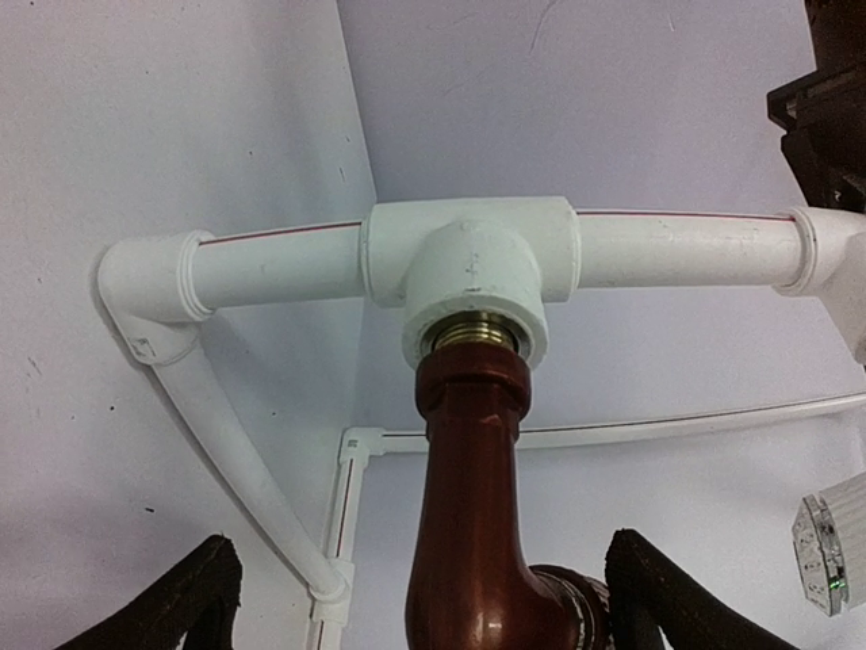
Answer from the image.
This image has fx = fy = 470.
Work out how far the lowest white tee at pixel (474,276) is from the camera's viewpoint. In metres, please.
0.110 m
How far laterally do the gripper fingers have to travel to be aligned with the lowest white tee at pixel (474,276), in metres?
Right: 0.010 m
